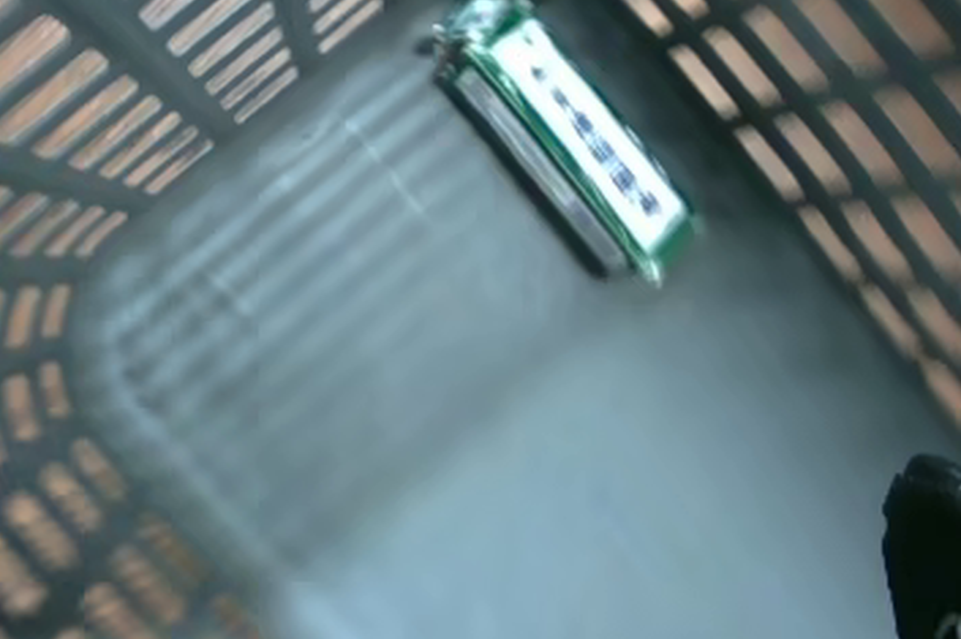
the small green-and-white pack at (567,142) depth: 28.6 centimetres.
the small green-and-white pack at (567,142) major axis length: 11.0 centimetres.
